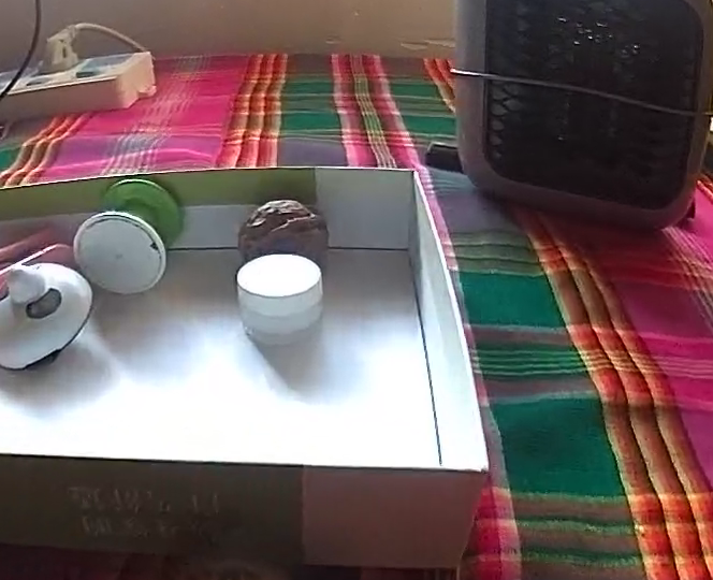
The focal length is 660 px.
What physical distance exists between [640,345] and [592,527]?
0.090 metres

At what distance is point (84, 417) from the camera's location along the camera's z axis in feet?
0.586

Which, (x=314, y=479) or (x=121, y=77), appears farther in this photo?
(x=121, y=77)

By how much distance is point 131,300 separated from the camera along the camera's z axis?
0.228m

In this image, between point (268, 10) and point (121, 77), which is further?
point (268, 10)

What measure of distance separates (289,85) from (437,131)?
132 millimetres

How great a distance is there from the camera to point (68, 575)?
0.442 feet

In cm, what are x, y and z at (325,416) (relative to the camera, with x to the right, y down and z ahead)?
(-0.8, 3.5, 18.3)

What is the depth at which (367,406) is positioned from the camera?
0.614 ft

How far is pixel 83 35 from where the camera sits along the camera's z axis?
0.494 m

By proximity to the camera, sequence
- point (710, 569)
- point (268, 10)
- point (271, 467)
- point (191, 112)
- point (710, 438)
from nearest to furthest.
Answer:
point (271, 467)
point (710, 569)
point (710, 438)
point (191, 112)
point (268, 10)

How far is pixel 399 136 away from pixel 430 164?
0.043 m

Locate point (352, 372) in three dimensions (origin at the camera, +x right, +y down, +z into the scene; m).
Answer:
(-0.001, 0.025, 0.199)

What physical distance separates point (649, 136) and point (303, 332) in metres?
0.177

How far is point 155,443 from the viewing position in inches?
6.76

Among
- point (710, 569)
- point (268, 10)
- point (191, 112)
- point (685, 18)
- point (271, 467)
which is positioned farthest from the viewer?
point (268, 10)

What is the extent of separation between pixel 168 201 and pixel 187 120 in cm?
18.4

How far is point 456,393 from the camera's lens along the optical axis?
0.160 metres

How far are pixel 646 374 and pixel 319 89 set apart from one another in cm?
32.7

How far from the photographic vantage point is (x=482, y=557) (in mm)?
146

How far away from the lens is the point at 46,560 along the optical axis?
0.137 metres

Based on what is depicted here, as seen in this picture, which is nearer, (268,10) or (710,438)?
(710,438)

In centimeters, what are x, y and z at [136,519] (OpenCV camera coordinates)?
(-4.7, 4.9, 13.1)
